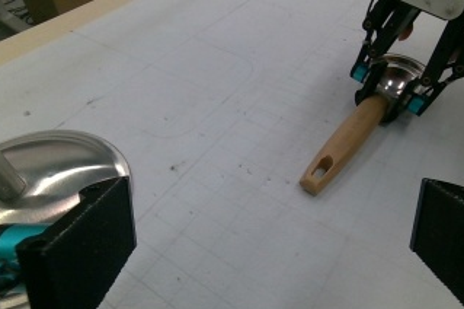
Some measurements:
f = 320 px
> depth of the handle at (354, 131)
24.9 cm
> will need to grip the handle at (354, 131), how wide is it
2.1 cm
